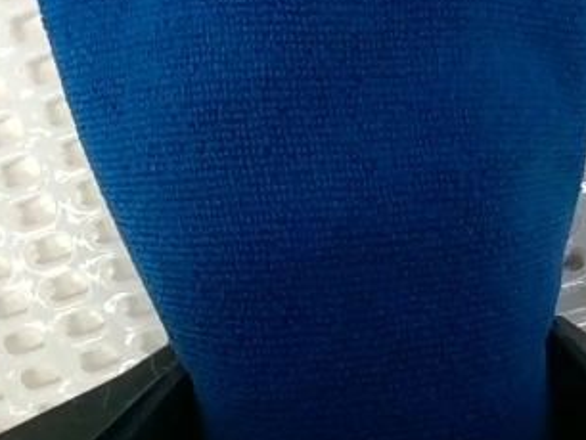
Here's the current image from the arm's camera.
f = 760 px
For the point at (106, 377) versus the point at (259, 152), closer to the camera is the point at (259, 152).
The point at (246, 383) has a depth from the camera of 10.0 cm.
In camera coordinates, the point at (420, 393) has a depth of 9.7 cm.
